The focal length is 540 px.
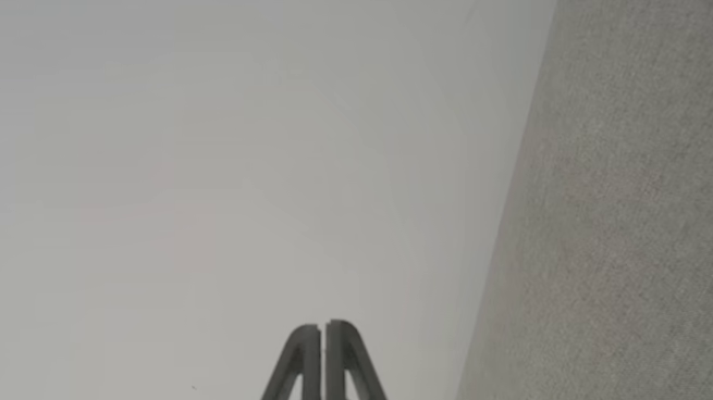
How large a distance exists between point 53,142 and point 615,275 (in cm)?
44.1

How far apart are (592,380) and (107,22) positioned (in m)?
0.427

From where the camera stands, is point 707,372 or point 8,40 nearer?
point 707,372

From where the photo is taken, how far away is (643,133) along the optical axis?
0.241 meters

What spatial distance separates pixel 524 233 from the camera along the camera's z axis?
1.215 ft

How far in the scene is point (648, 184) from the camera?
23.4cm

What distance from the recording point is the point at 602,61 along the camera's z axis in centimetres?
28.5

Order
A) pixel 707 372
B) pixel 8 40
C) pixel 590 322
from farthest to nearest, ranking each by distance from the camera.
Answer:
pixel 8 40, pixel 590 322, pixel 707 372

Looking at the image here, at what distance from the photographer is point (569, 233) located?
299 millimetres

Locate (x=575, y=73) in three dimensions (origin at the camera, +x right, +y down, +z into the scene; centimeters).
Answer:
(12.2, -7.0, 31.7)

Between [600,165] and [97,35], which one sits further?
[97,35]

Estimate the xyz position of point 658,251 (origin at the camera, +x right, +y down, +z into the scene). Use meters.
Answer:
(0.120, 0.021, 0.224)

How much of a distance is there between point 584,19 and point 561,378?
7.74 inches

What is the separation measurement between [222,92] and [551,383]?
0.338 metres

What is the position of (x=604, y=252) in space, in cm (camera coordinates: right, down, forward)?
(11.7, 2.5, 26.3)

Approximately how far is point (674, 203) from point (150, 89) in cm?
39.2

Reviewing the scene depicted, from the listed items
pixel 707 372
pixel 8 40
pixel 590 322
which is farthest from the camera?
pixel 8 40

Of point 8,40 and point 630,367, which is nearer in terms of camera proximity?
point 630,367

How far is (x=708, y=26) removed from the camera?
209 mm

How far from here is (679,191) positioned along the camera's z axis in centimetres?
21.4

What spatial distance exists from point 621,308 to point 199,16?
373 millimetres

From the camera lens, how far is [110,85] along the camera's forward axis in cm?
44.7

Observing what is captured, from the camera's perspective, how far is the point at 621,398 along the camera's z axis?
23.7 cm
